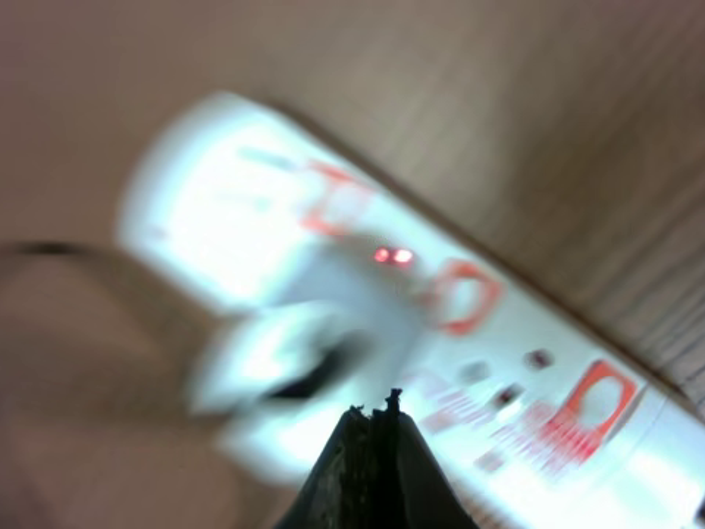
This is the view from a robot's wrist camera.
The small red light at (391, 253) has a depth from the camera of 6.0 inches.
Along the camera's viewing axis, the socket at (611, 412) is 5.7 inches out.
The camera depth at the spot at (500, 432) is 6.2 inches.
Measured from the camera, the spot at (613, 260) is 6.1 inches away.
